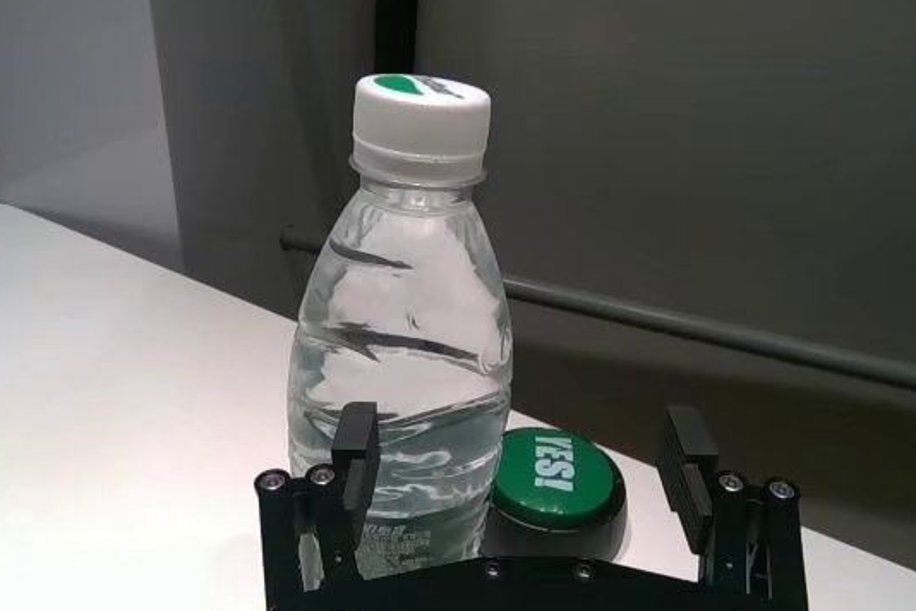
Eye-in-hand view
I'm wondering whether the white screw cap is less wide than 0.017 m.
No.

